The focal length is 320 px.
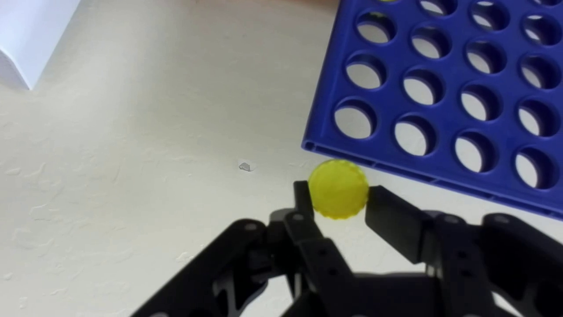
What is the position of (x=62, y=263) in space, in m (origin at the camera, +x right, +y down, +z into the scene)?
(-0.212, 0.099, 0.311)

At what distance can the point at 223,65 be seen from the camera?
38.8cm

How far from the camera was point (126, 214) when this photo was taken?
0.33 metres

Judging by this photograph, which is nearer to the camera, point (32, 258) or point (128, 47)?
point (32, 258)

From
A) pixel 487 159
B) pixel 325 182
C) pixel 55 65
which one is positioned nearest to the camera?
pixel 325 182

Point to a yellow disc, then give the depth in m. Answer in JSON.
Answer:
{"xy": [338, 186], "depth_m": 0.161}

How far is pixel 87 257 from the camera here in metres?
0.32

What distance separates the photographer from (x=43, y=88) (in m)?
0.35

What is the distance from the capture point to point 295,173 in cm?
36.3

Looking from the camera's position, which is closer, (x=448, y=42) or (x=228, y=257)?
(x=228, y=257)

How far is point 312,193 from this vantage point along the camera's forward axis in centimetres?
16.1

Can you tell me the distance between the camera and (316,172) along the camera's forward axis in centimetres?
16.2

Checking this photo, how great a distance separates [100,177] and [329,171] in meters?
0.28

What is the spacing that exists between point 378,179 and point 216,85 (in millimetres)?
219

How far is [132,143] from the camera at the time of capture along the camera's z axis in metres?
0.35

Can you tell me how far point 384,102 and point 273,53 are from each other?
0.808 feet

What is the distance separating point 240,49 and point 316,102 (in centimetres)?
24.8

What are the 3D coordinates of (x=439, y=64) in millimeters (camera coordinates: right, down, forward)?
(96, -59, 197)
